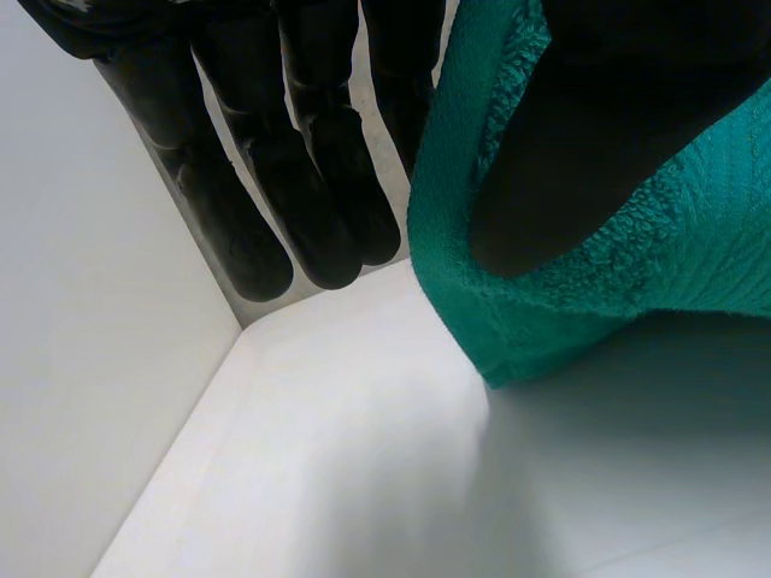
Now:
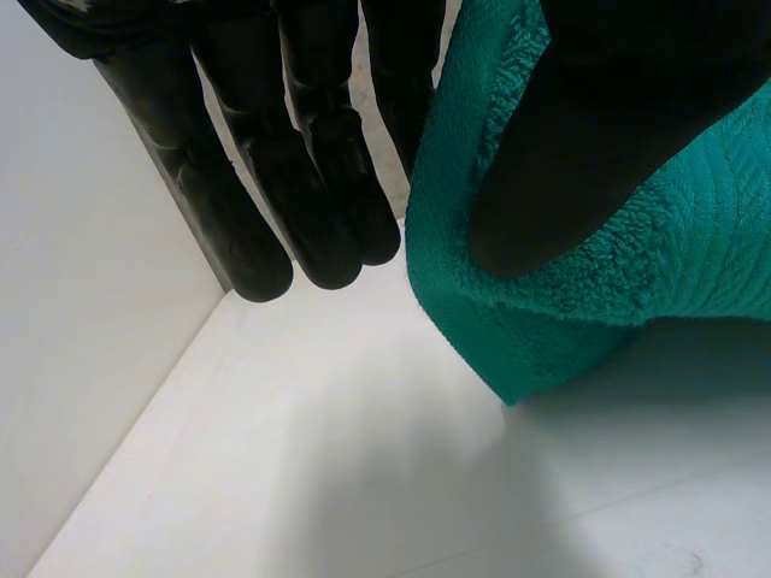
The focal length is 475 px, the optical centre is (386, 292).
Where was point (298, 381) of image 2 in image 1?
[317, 425]
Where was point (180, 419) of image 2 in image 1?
[204, 462]
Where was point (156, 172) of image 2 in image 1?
[178, 216]
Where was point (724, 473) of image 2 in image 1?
[723, 534]
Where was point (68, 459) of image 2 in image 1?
[99, 502]
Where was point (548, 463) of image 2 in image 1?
[559, 517]
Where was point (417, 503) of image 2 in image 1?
[436, 555]
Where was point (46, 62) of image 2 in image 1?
[82, 120]
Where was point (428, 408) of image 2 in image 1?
[444, 458]
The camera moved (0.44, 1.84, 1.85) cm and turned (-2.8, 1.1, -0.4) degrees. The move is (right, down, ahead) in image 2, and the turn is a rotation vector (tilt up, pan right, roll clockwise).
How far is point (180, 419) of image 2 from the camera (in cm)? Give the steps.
Match in image 1: (204, 462)
Lens distortion: small
Without the rotation = (204, 462) rotated by (2.8, -1.1, 0.4) degrees = (195, 436)
Disparity in y = 436 − 419 = 17 px
Pixels from centre = 436 − 292 = 144 px
Depth = (focal length × move down − pixels from centre × move ahead) / disparity = (475 × 1.84 − 144 × 1.85) / 17 = (874 − 266.4) / 17 = 607.6 / 17 = 35.7 cm
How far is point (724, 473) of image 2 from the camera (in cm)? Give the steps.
Match in image 1: (723, 534)
Lens distortion: small
Without the rotation = (723, 534) rotated by (2.8, -1.1, 0.4) degrees = (700, 505)
Disparity in y = 505 − 473 = 32 px
Pixels from centre = 505 − 292 = 213 px
Depth = (focal length × move down − pixels from centre × move ahead) / disparity = (475 × 1.84 − 213 × 1.85) / 32 = (874 − 394.05) / 32 = 479.95 / 32 = 15.0 cm
